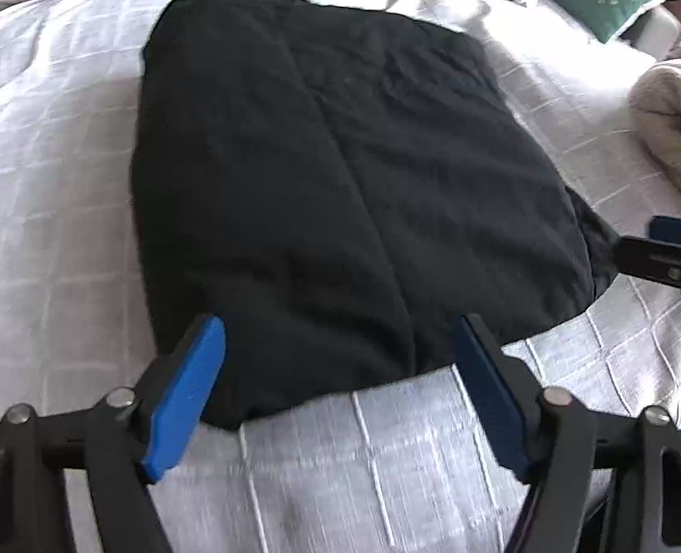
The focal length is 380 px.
Input: When you look at this picture and think about how far things are from the camera, which would you say is nearer, the surface at (583, 96) or the surface at (594, 259)?
Output: The surface at (594, 259).
Input: Compute the depth of the bed located at (11, 228) in camera coordinates.
Output: 0.232 m.
Input: Find the black garment and give the pixel.
Output: (341, 178)
